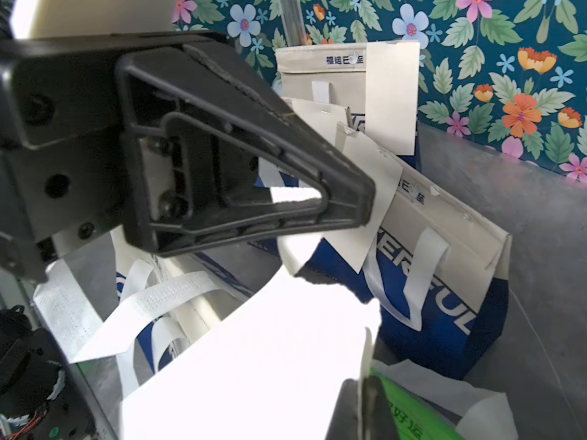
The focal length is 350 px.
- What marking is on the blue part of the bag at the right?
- It has large white capital letters printed across it.
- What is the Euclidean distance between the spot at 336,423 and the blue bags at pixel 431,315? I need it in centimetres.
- The real-world distance between the spot at 336,423 and the blue bags at pixel 431,315 is approximately 27.2 cm.
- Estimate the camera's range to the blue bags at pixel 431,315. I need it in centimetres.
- The depth of the blue bags at pixel 431,315 is 32.0 cm.
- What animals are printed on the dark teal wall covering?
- None, it shows flowers and leaves.
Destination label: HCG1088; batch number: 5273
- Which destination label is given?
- The destination label is HCG1088.
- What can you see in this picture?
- A black robot gripper reaches over several white and blue bags on a grey surface, with a flowery dark teal panel behind them and a bright white area in front.
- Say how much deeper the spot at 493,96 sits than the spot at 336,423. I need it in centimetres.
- Behind the spot at 336,423, at a greater camera distance, sits the spot at 493,96, by 52.5 cm.
